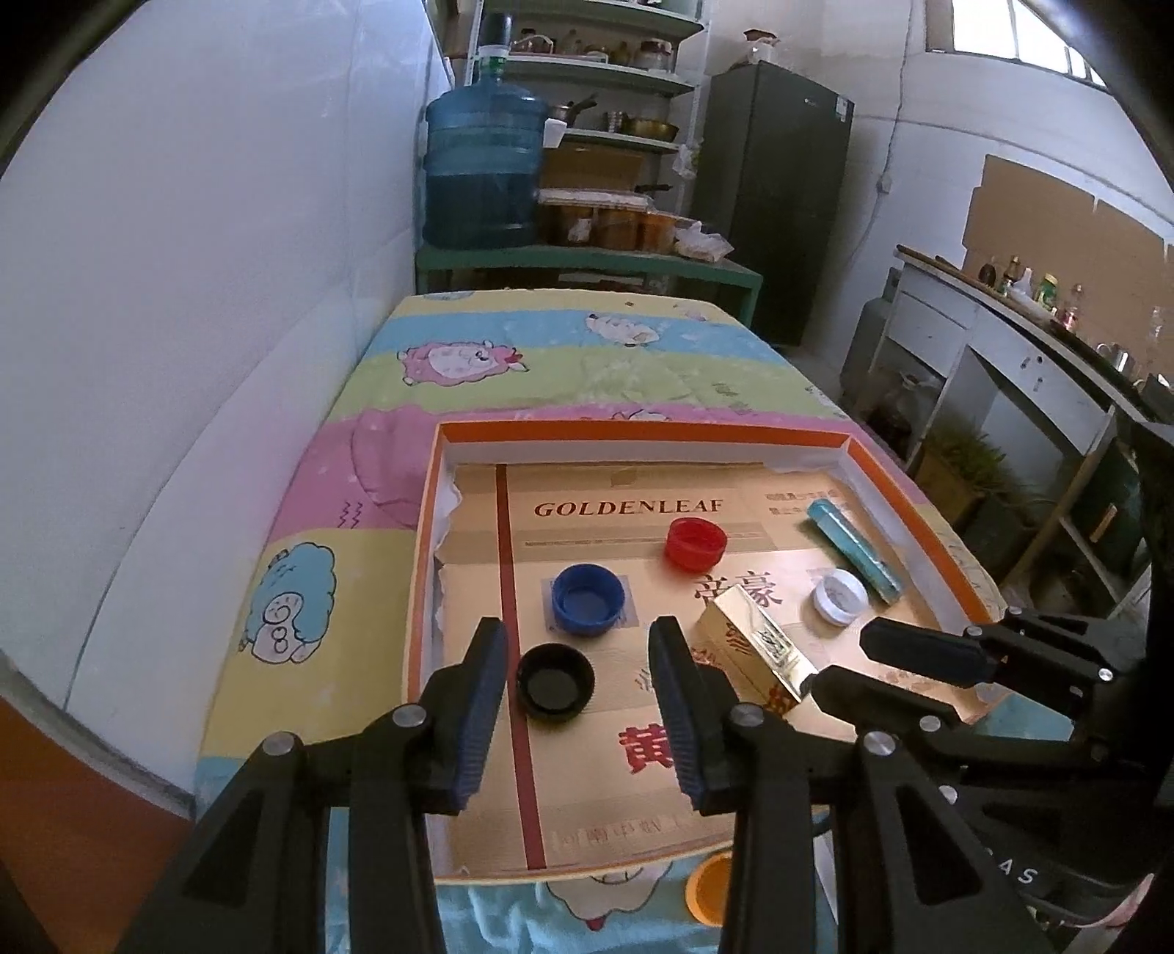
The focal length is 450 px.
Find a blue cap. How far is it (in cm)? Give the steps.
Location: (585, 594)
Endpoints: (552, 599), (624, 599)
Apparent size = 624 - 552 = 72 px
Actual size ~ 3.1 cm
Depth = focal length * actual size / apparent size = 450 * 3.1 / 72 = 19.4 cm
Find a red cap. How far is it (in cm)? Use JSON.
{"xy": [695, 544], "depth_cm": 22.2}
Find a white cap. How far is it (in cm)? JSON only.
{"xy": [841, 597], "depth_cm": 20.3}
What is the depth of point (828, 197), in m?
1.505
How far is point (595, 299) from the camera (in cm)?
58.9
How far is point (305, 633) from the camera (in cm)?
17.1
